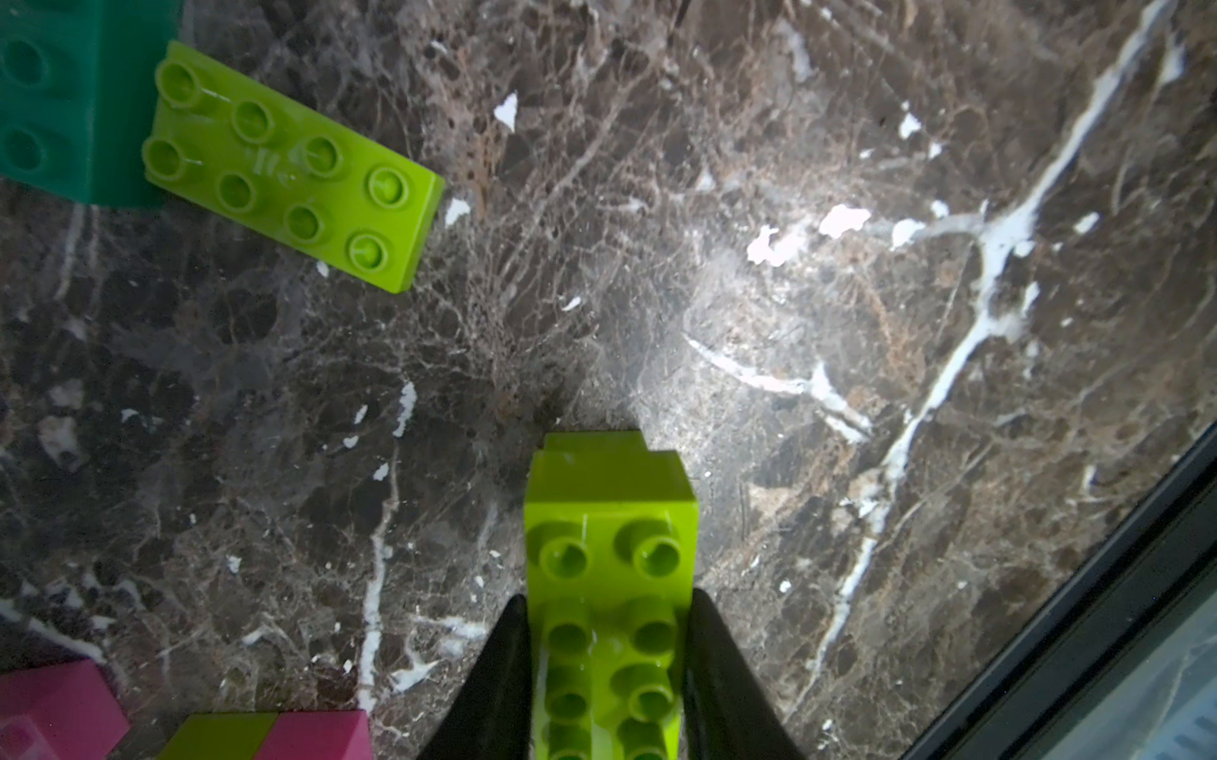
Let's figure out how wide the green toy block located at column 238, row 149 is.
a) 31mm b) 16mm c) 8mm
a

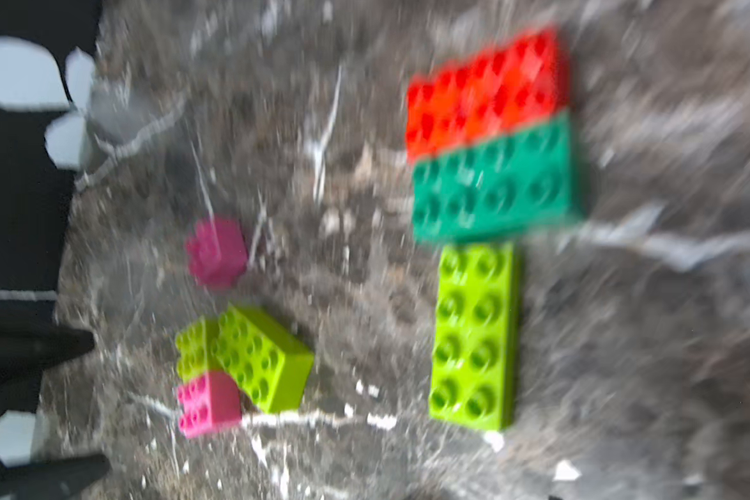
Let's figure out how wide the long lime green brick located at column 477, row 290 is.
a) 16mm b) 32mm c) 65mm
b

